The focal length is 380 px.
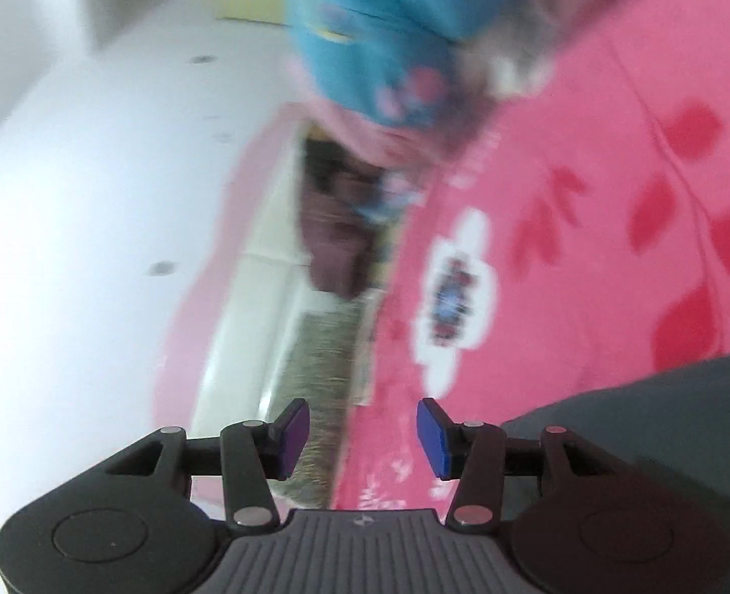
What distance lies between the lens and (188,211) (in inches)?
47.16

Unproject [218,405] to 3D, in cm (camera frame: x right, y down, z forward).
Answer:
(-40.7, 29.7, 95.6)

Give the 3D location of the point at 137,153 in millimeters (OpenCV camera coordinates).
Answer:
(-913, -592, 1234)

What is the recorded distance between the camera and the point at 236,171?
124.3 cm

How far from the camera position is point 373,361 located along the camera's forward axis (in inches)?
29.81

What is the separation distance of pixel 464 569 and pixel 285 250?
1145mm

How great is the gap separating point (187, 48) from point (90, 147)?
76.4 centimetres

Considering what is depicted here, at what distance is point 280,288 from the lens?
1.095m

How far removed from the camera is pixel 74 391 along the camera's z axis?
91.6 centimetres

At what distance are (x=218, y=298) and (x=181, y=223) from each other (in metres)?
0.339

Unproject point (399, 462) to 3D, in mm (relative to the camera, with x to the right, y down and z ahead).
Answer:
(47, 221, 469)

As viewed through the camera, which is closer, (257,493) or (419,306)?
(257,493)

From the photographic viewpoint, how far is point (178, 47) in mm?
1483

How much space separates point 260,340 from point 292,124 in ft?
2.820

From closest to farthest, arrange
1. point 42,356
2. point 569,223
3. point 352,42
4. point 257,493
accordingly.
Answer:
1. point 257,493
2. point 569,223
3. point 352,42
4. point 42,356

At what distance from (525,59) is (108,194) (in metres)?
1.416

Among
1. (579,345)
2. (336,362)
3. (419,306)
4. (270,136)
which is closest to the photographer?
(579,345)

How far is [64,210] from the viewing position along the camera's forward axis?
109.1 centimetres

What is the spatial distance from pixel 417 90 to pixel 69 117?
69.02 inches

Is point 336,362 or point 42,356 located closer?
point 336,362

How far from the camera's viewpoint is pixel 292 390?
0.785 meters

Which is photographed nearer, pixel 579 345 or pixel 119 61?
pixel 579 345

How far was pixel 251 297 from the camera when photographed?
1.077 metres
